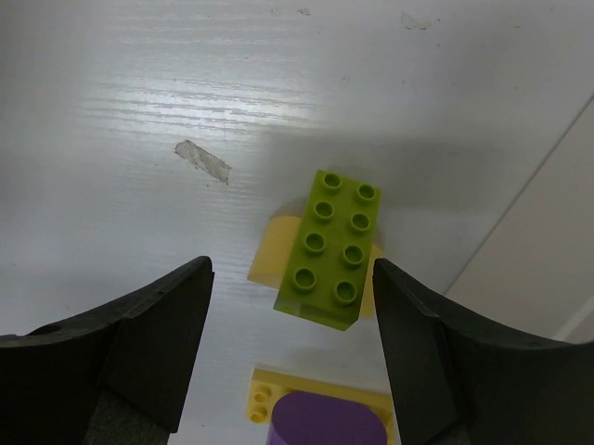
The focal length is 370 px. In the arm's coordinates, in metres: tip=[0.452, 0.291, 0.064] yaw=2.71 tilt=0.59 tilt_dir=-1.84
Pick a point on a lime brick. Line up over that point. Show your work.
Lime brick: pixel (329, 248)
Spot straight below the gripper: (290, 266)
Offset right in the image ~ 0.016 m
Offset up in the image ~ 0.008 m
Image right, in the arm's axes = (cos(yaw), sin(yaw)) = (cos(2.71), sin(2.71)) = (-0.908, 0.418)
Image up, in the arm's axes = (-sin(yaw), cos(yaw)) = (-0.418, -0.908)
Move = offset right * image right + offset up * image up = 0.016 * (-0.908, 0.418) + 0.008 * (-0.418, -0.908) = (-0.018, -0.001) m
New position = tip + move = (0.452, 0.291) + (-0.018, -0.001) = (0.434, 0.290) m
Distance to move = sqrt((-0.018)**2 + (-0.001)**2) = 0.018 m
Lined up already (within 0.02 m)? 0.018 < 0.02, so yes
